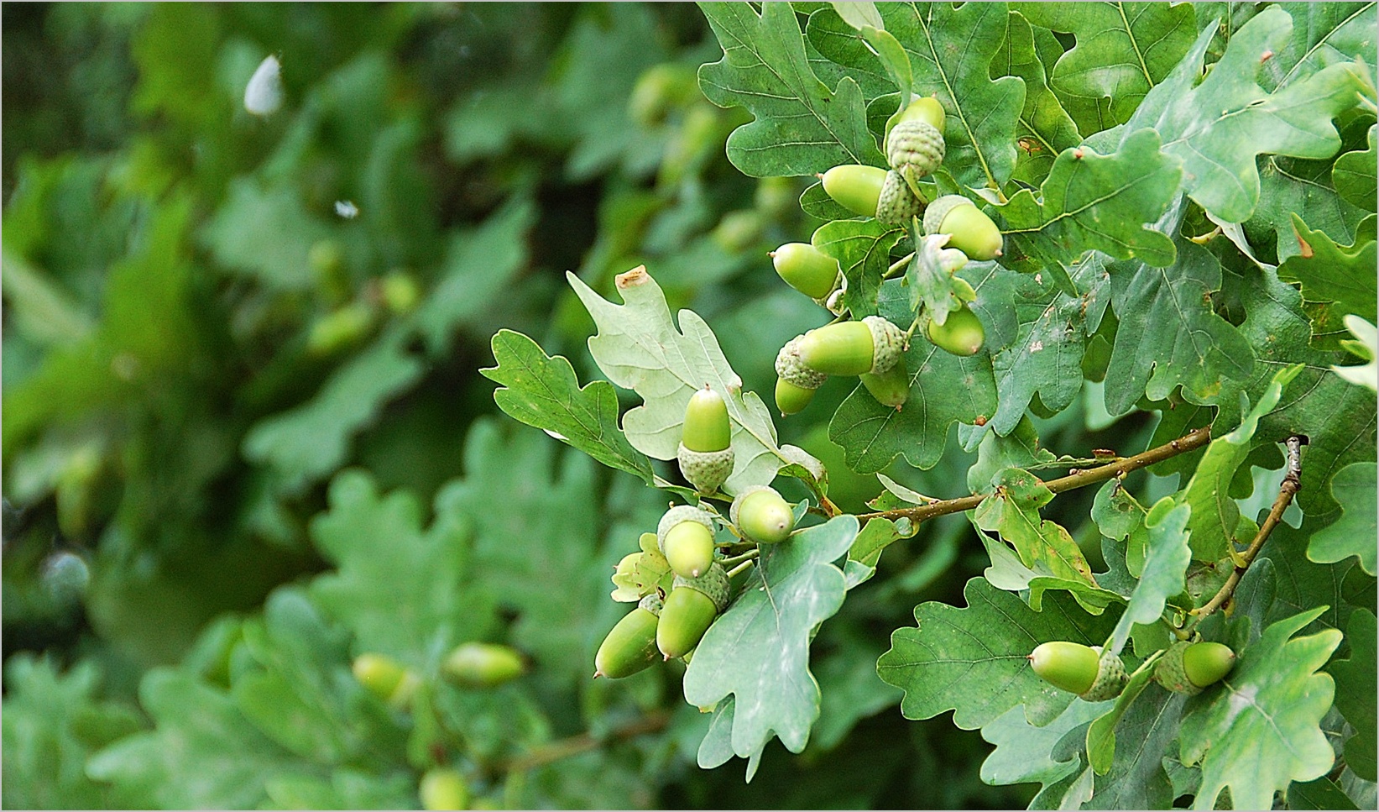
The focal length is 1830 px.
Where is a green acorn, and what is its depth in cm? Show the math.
Position in the image: (707, 442)
Endpoints: (705, 492), (707, 386)
Size in pixels = sqrt((707 - 705)^2 + (492 - 386)^2) = 106 px
Real size: about 2.6 cm
Depth = focal length * real size / size in pixels = 1830 * 2.6 / 106 = 44.9 cm
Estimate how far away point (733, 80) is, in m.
0.48
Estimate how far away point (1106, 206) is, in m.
0.42
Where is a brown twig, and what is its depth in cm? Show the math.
Position in the image: (1059, 481)
Endpoints: (858, 517), (1209, 440)
Size in pixels = sqrt((1209 - 858)^2 + (517 - 440)^2) = 359 px
Real size: about 9.2 cm
Depth = focal length * real size / size in pixels = 1830 * 9.2 / 359 = 46.9 cm
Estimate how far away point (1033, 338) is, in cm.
48.7
